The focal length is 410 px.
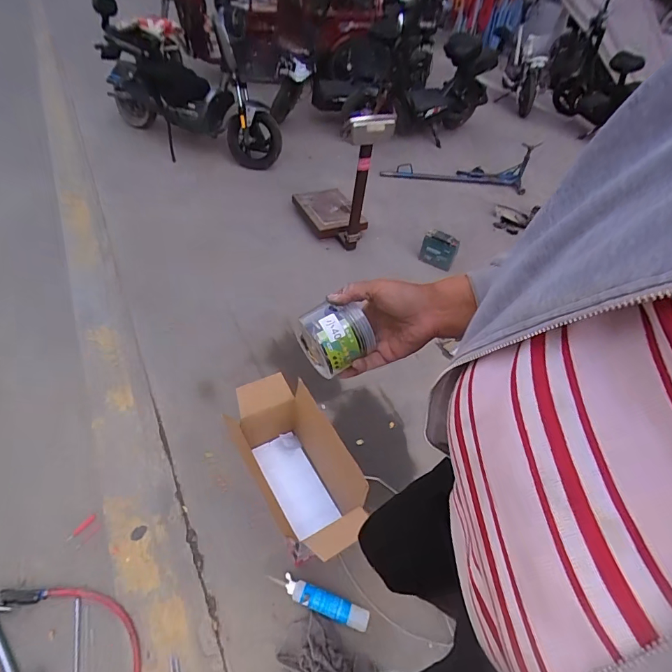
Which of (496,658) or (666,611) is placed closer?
(666,611)

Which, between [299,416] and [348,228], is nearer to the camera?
[299,416]

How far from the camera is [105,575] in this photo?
3.574ft

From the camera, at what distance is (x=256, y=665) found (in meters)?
0.994

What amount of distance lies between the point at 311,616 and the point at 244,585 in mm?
198

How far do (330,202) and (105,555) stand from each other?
234.2 centimetres

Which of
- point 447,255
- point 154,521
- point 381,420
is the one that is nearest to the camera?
point 154,521

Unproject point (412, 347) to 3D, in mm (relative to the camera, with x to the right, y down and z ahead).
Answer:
(86, 13, 465)

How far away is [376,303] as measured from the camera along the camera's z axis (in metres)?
0.460

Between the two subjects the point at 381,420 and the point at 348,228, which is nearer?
the point at 381,420

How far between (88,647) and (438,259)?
7.218ft

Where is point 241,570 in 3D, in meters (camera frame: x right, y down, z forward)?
(-0.261, 0.646, 1.139)

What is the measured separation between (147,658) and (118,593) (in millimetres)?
176

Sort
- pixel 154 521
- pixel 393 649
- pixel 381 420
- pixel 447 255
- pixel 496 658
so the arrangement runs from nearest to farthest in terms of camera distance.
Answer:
pixel 496 658 < pixel 393 649 < pixel 154 521 < pixel 381 420 < pixel 447 255

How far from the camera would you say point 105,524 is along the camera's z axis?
1180 mm

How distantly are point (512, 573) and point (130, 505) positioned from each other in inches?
51.42

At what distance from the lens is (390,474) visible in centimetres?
142.6

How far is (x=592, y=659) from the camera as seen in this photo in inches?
6.18

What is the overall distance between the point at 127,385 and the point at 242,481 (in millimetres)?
588

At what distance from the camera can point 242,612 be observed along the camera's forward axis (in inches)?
42.03

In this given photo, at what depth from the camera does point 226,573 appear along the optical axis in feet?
3.710

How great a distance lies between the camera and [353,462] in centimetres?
144.6

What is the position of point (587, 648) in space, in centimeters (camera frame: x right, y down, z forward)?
(9.7, 12.0, 15.9)
